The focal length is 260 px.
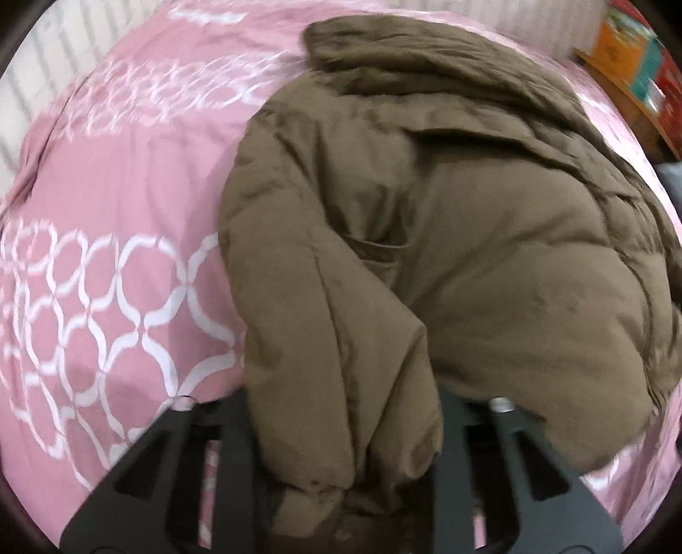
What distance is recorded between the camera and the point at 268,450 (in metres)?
0.06

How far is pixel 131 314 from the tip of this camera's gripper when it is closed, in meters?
0.15

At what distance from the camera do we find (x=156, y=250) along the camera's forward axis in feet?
0.53

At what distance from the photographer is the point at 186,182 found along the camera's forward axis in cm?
19.2

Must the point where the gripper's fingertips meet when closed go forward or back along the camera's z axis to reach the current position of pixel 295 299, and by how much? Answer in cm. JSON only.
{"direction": "back", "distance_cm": 5.7}

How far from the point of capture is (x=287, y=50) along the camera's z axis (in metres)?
0.34

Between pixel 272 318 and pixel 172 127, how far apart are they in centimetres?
30.5

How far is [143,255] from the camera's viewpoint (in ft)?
0.52

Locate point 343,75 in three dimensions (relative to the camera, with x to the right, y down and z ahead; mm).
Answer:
(4, -204, 215)

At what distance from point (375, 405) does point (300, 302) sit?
0.115 feet

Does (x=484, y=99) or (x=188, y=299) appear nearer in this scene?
(x=188, y=299)

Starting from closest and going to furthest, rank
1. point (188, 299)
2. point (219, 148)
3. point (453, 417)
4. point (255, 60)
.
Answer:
1. point (453, 417)
2. point (188, 299)
3. point (219, 148)
4. point (255, 60)

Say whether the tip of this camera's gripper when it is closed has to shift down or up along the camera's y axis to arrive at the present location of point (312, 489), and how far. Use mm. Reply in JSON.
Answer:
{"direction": "down", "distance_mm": 21}

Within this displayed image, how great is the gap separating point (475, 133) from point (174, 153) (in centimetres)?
26.9

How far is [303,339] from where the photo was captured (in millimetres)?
68

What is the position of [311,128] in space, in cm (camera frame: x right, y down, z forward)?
(-1.6, -8.2, 13.2)

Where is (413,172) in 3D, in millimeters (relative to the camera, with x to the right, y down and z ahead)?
(41, -56, 135)

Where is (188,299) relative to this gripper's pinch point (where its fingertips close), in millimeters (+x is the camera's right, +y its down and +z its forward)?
(-97, -18, 19)

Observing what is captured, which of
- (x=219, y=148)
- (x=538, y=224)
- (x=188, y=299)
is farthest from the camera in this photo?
(x=219, y=148)

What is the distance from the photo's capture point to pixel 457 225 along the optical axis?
11.9 centimetres

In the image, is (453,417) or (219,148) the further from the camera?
(219,148)

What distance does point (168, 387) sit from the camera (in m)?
0.12

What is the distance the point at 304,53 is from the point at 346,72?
0.725ft

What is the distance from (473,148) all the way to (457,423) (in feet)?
0.52

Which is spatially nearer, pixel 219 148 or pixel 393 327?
pixel 393 327

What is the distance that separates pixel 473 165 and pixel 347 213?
0.09 metres

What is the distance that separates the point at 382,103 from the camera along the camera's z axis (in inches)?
8.08
